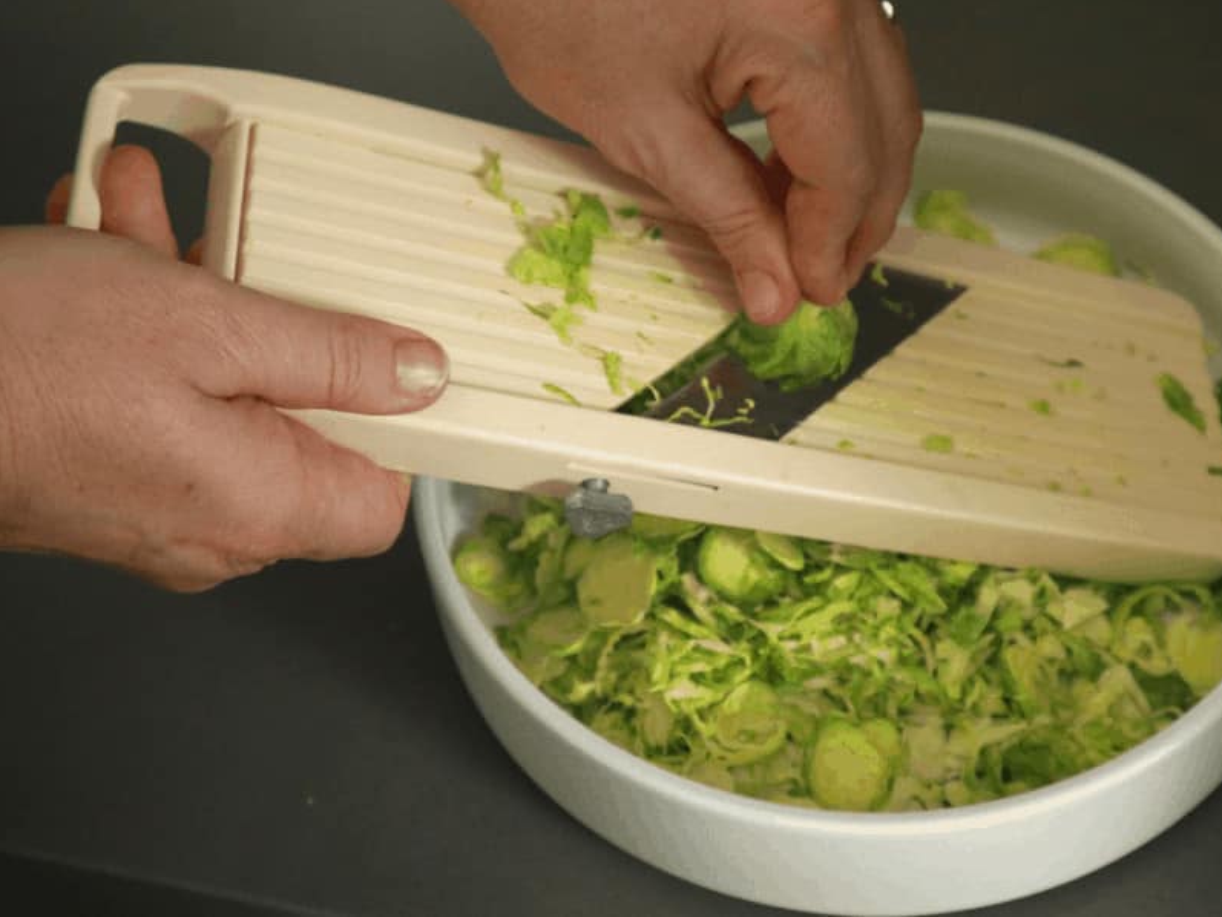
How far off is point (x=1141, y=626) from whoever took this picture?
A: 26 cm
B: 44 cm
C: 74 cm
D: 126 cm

C

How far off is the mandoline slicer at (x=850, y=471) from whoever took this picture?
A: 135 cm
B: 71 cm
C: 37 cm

B

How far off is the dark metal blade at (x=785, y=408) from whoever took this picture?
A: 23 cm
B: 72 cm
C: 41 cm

B

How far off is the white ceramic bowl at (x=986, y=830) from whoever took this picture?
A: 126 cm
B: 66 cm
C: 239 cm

B

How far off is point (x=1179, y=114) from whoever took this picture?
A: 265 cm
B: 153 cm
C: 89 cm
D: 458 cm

C

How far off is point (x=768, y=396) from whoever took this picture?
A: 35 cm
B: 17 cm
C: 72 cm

C

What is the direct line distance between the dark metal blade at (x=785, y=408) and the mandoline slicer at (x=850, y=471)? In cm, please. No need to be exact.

3 cm

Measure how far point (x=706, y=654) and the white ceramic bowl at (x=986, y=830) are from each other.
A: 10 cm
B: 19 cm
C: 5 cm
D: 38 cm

A

